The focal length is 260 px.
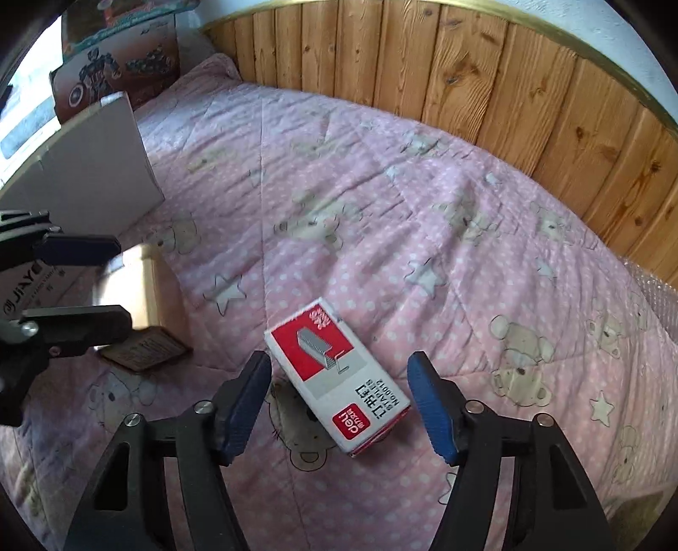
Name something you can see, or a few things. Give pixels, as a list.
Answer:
- printed toy box (115, 64)

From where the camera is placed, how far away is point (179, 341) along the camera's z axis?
0.372 ft

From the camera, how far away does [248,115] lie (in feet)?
1.090

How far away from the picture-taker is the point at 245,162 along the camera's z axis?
9.49 inches

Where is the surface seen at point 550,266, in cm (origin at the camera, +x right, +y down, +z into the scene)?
(19.1, -1.9, 17.8)

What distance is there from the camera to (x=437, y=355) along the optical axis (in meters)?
0.135

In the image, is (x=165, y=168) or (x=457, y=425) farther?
(x=165, y=168)

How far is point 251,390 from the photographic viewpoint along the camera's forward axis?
86mm

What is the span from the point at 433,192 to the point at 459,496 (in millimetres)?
233

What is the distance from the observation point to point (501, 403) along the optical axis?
11.7 centimetres

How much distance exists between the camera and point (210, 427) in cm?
6.4

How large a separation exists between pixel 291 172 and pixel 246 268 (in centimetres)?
11.8

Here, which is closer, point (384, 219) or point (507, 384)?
point (507, 384)

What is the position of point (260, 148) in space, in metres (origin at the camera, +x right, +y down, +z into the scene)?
(-0.090, -0.160, 0.260)

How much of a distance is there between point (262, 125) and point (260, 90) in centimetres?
25.6

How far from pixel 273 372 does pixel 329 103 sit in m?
0.422

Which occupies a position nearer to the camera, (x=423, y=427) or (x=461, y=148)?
(x=423, y=427)

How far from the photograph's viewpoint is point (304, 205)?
0.199 metres
